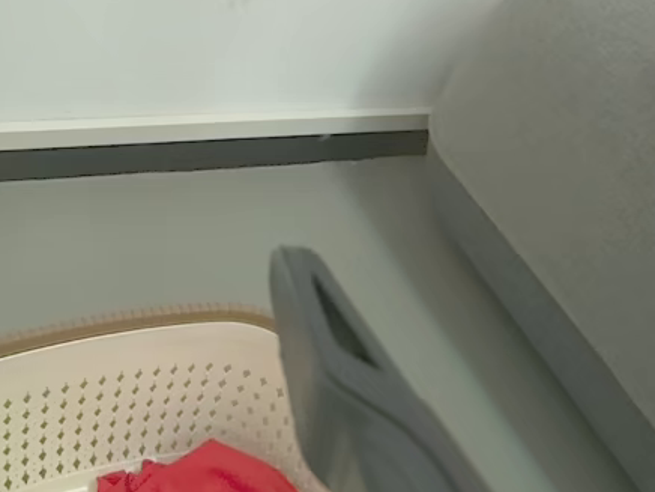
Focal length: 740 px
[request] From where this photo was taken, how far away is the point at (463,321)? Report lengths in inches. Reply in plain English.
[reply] Looking through the camera, the point at (463,321) is about 28.9 inches away.
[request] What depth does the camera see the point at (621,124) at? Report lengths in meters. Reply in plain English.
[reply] The z-distance from the camera to the point at (621,124) is 0.591 meters.
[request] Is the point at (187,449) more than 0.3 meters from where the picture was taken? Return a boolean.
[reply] true
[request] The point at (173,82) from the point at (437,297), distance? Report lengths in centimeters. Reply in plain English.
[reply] As the crow flies, the point at (173,82) to the point at (437,297) is 31.8 centimeters.
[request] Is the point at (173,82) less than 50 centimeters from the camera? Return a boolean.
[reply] false
